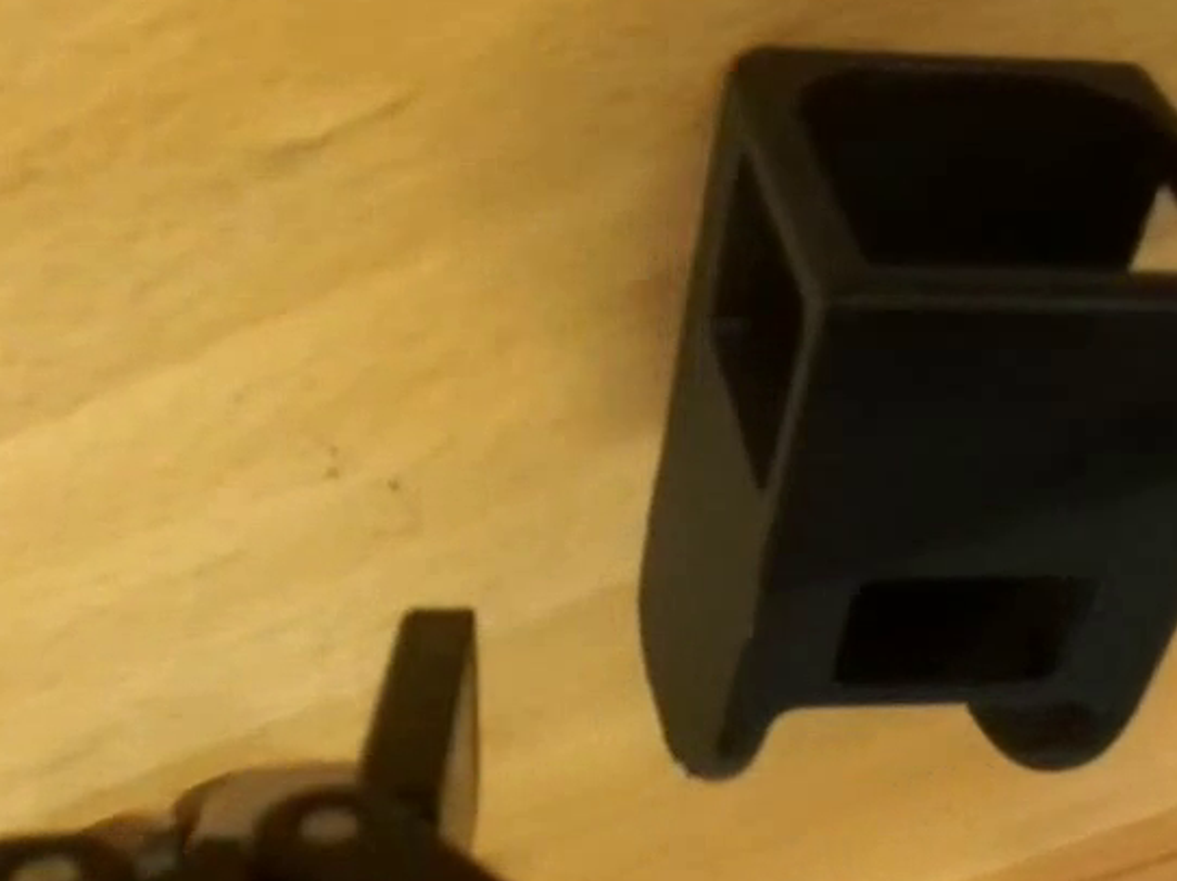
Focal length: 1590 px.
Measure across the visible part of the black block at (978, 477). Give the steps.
Physical span ≈ 6.5 cm
Edges: (940, 706), (1049, 60)
Apparent span = √((1049 − 940)² + (706 − 60)²) = 655 px
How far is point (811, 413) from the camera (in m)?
0.134
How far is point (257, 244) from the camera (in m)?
0.168
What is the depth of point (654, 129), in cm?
16.5
